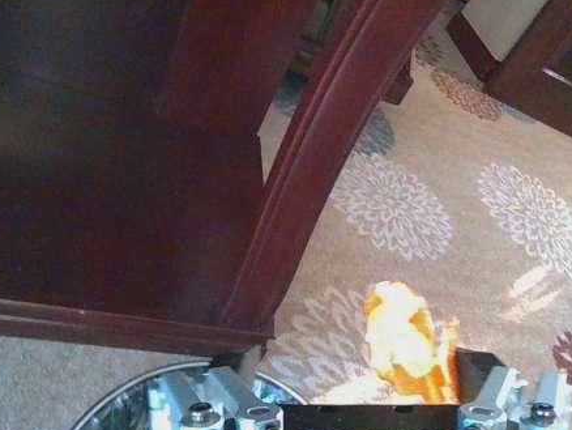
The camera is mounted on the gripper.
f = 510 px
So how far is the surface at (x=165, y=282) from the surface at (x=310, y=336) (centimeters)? ~24.6 centimeters.
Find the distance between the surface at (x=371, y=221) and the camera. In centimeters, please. ~105.9 centimeters.
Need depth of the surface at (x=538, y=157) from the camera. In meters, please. ~1.669 meters.
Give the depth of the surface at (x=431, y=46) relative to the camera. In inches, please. ~78.7 inches.
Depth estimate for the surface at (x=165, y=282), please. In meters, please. ~0.687 meters.
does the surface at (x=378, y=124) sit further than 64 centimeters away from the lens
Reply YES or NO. YES.
